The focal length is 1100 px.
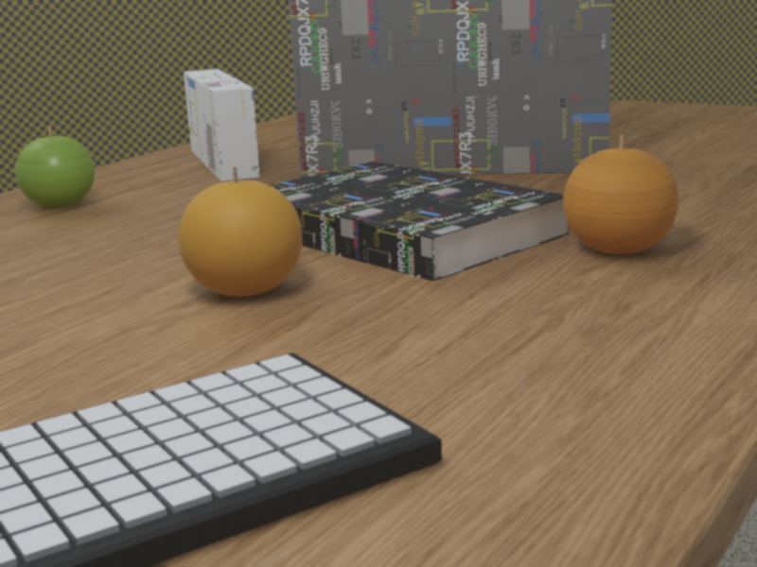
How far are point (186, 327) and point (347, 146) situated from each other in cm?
41.7

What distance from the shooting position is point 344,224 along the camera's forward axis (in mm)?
781

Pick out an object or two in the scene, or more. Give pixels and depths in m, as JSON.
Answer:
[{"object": "box", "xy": [222, 124], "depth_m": 1.036}]

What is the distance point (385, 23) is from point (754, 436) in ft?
2.013

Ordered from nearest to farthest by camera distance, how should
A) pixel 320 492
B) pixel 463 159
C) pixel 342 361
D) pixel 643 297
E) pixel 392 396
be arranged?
pixel 320 492, pixel 392 396, pixel 342 361, pixel 643 297, pixel 463 159

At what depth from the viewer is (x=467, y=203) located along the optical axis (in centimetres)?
80.2

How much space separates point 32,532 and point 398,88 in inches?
26.94

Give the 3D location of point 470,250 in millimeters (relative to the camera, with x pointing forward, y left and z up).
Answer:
(752, -63, 22)

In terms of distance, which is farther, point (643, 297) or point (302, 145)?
point (302, 145)

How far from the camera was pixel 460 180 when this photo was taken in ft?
2.869

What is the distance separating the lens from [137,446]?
47.2cm

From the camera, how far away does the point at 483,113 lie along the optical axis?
1015mm

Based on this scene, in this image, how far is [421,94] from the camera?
3.335 ft

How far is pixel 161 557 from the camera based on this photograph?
41.3cm

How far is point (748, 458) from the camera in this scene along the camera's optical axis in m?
0.475

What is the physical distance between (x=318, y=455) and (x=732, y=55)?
451.4 cm

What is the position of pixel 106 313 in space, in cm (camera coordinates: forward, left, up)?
(69.6, 17.2, -1.9)

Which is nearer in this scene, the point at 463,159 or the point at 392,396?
the point at 392,396
